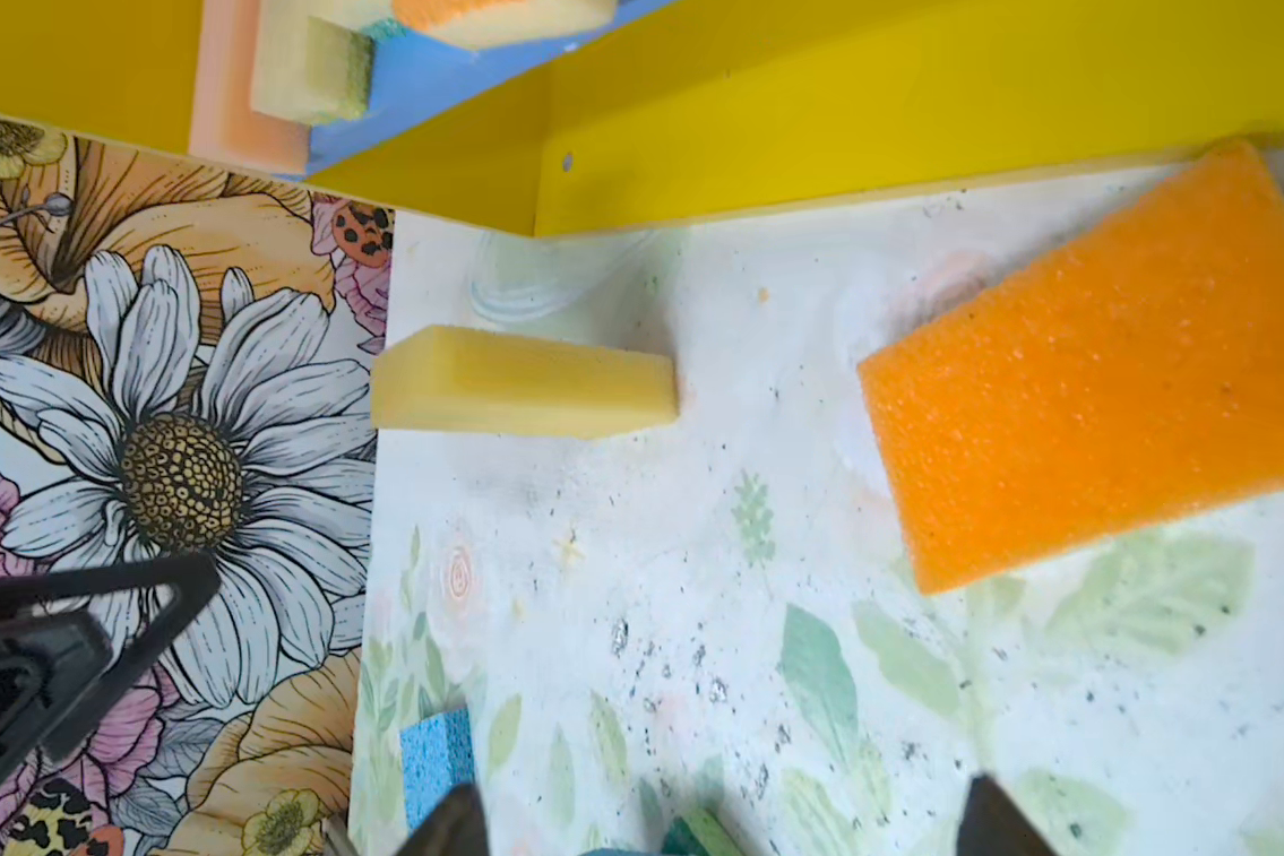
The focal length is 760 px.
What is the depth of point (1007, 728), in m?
0.22
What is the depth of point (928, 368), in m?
0.22
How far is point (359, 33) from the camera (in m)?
0.23
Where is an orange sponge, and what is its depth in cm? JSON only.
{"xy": [1137, 364], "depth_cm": 18.0}
